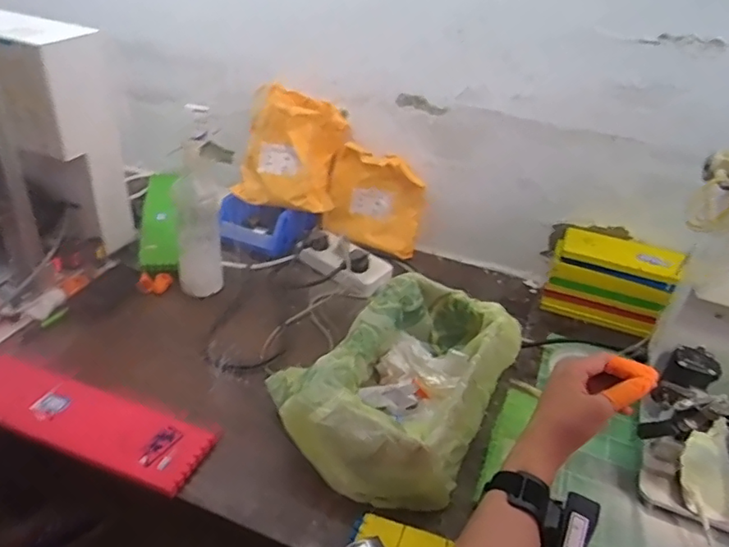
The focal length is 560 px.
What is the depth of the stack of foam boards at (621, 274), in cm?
83.9
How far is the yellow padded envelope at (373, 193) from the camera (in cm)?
94.5
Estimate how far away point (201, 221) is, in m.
0.783
